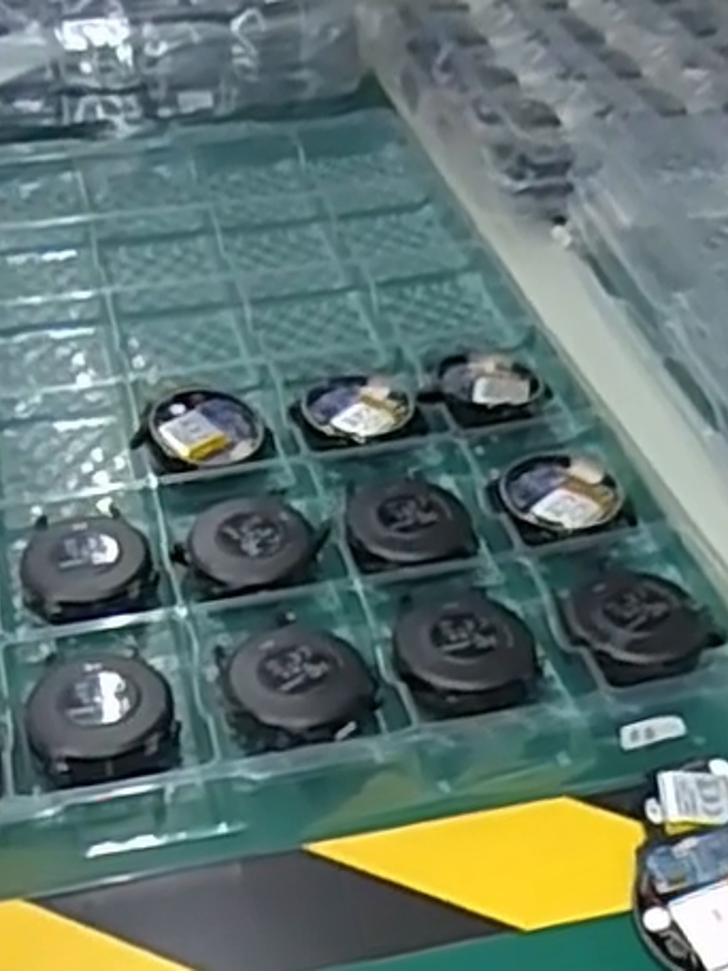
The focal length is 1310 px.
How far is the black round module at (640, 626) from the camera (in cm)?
42.0
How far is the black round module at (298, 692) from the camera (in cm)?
40.1
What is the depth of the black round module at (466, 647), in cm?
41.1
